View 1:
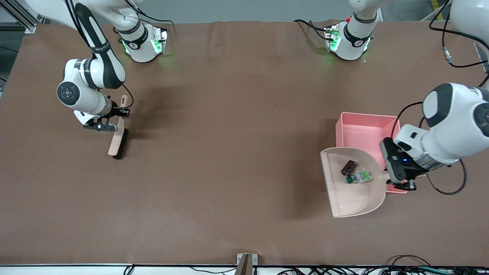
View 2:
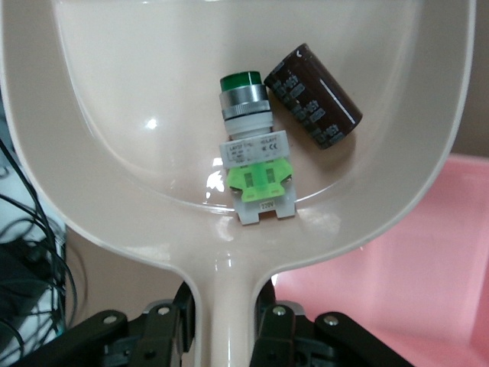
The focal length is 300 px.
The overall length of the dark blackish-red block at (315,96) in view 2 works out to 60 mm.
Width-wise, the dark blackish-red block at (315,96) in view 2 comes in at 32 mm.
